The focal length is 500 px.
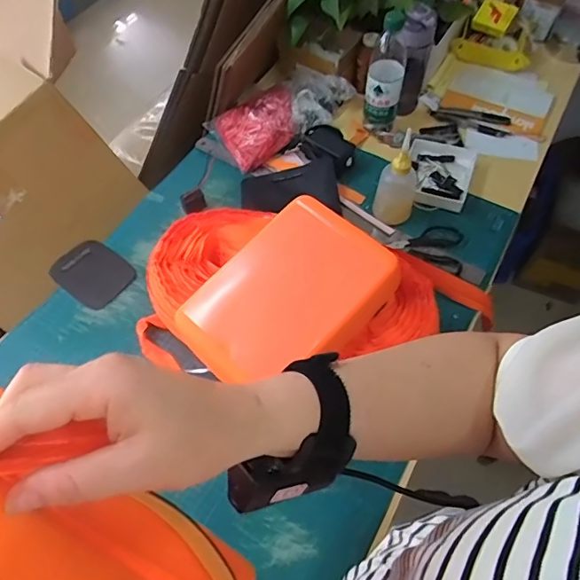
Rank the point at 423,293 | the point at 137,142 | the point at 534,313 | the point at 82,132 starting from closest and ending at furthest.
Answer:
1. the point at 423,293
2. the point at 82,132
3. the point at 534,313
4. the point at 137,142

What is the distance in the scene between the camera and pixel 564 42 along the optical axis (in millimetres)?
1151

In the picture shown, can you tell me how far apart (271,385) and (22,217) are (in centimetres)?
80.9

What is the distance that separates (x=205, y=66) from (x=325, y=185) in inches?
15.95

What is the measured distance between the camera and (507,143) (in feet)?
3.216

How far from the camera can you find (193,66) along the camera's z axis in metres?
1.089

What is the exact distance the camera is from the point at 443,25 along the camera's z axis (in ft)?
3.347

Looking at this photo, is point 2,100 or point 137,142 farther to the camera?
point 137,142

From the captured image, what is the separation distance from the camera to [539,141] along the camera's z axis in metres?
0.997

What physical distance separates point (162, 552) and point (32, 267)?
78.1 centimetres

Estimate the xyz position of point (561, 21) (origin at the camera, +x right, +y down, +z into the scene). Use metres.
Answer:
(0.633, -0.625, 1.156)

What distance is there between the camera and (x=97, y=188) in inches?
37.01

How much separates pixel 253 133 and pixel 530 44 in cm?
79.3

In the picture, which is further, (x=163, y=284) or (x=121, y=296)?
(x=121, y=296)

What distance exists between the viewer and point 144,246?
85.1 centimetres

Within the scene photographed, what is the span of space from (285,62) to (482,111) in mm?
420

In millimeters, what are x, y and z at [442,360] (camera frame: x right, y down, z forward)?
(103, 48, 336)

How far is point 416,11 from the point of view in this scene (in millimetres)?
845

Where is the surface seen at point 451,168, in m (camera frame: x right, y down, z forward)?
(0.305, -0.228, 0.934)

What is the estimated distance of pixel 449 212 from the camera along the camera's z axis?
2.895ft

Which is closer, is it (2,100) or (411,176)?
(411,176)

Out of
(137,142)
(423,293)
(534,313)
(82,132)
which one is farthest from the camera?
(137,142)

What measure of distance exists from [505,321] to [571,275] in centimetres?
24.1
